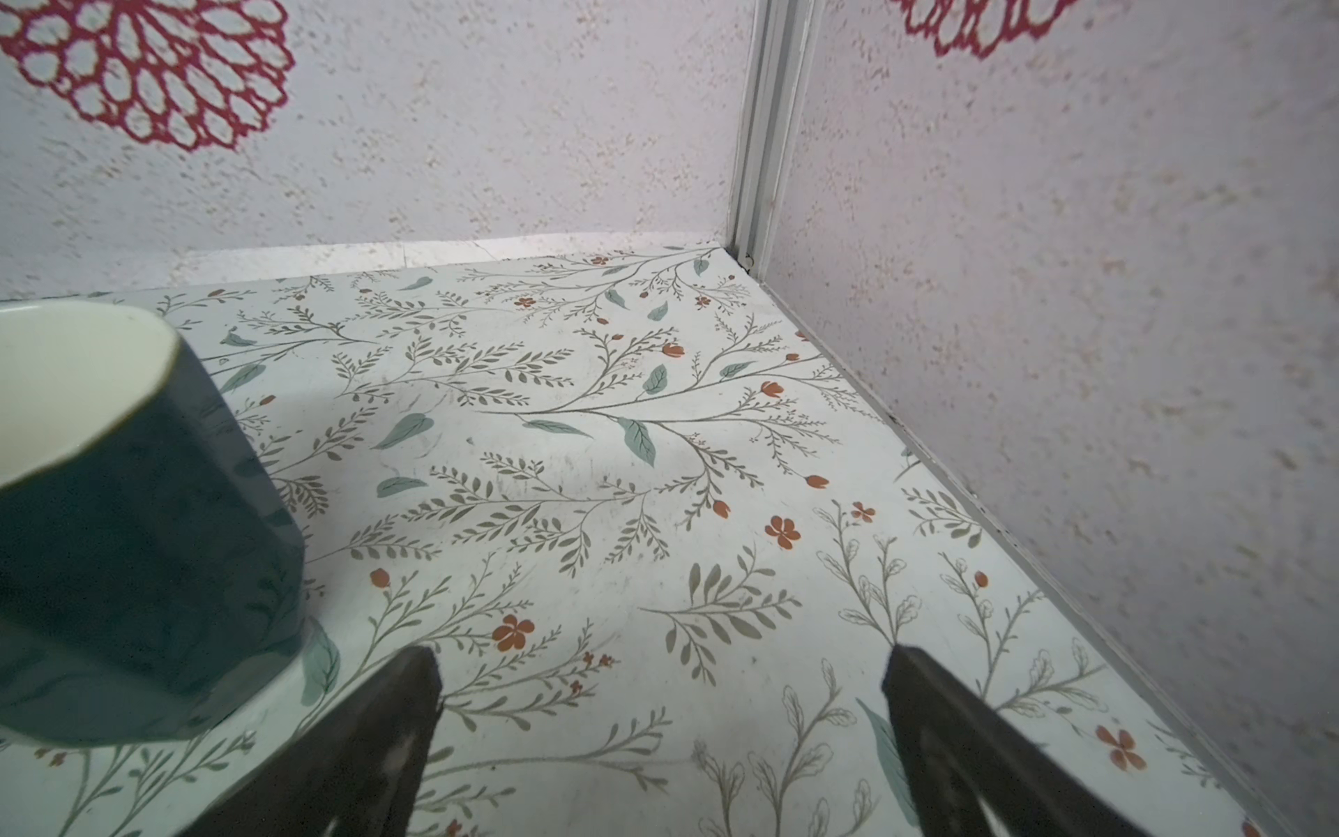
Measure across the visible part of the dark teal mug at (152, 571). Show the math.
True span ≈ 12.1 cm
Edges: (152, 312), (152, 741)
Apparent span = 741 - 312 = 429 px
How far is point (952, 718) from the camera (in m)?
0.074
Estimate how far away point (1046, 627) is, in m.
0.200
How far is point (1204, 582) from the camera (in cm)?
21.1
